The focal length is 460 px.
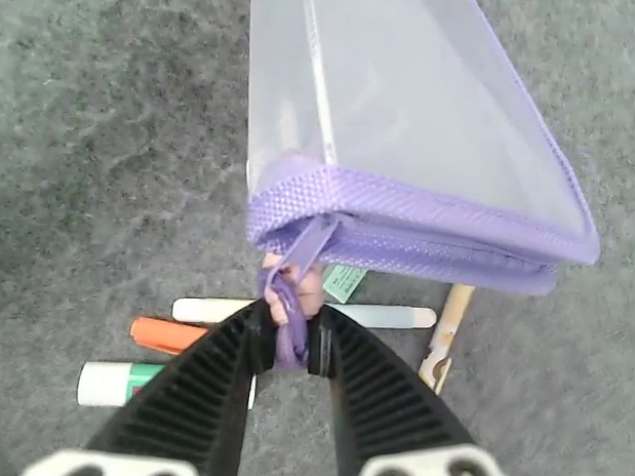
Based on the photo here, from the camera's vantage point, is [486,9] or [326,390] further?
[486,9]

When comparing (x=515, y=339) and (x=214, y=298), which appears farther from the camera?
(x=515, y=339)

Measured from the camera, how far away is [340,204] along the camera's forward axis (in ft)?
0.346

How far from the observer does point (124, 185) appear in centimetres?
23.4

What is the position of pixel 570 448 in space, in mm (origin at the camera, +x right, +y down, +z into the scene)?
(161, 134, 290)

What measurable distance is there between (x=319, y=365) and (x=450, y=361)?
0.178 meters

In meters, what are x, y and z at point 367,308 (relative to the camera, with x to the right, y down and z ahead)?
(0.028, 0.040, 0.259)

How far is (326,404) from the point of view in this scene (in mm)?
253

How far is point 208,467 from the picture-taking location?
0.076 meters

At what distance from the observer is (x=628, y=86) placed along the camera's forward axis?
0.307m

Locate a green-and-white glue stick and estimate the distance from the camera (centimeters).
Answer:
[116,383], 22.1 centimeters

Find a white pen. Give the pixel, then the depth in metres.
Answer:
(389, 316), 0.262 metres

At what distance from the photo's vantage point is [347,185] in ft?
0.349

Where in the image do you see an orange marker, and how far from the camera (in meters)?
[170,333], 0.230 meters

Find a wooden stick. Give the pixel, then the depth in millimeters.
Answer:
(444, 339), 267 millimeters

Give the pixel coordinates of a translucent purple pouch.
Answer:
(397,128)

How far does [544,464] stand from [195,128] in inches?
11.32

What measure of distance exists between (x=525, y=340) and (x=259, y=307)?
22.4 centimetres

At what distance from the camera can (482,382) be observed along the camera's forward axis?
0.904 feet

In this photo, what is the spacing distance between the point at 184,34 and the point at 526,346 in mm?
266

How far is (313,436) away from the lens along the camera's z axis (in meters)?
0.251

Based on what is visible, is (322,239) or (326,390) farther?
(326,390)
